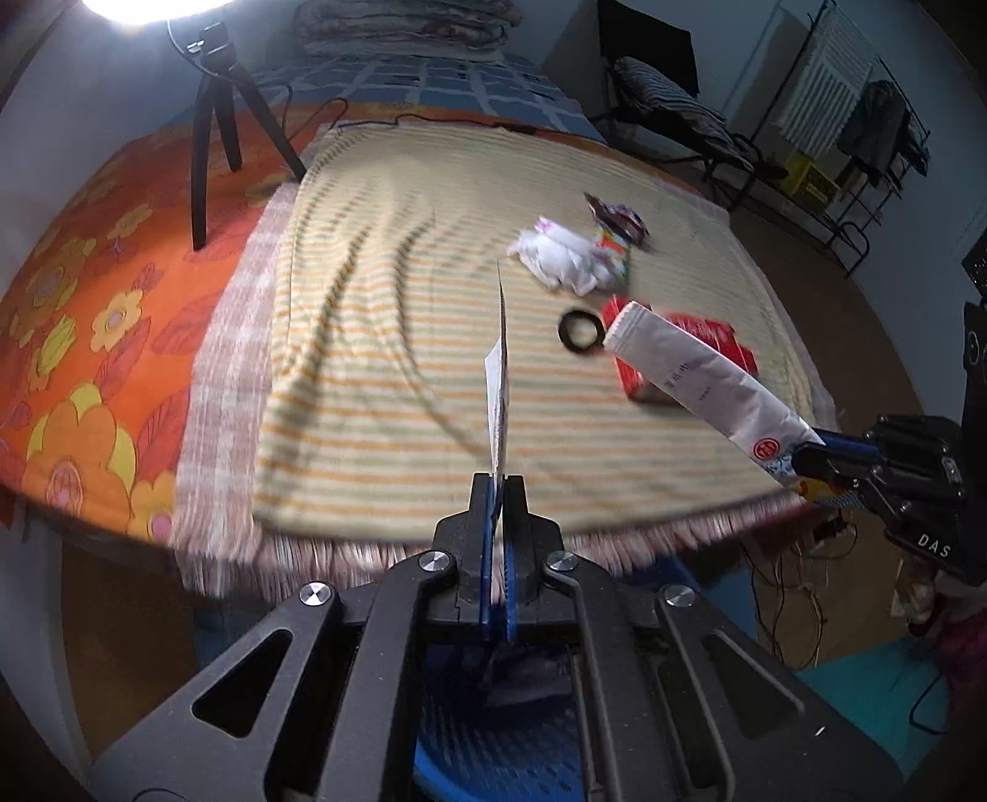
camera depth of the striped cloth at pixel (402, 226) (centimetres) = 28.1
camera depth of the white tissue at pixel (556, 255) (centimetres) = 27.2
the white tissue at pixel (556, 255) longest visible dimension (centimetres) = 8.3
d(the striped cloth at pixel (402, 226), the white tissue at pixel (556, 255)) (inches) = 4.9
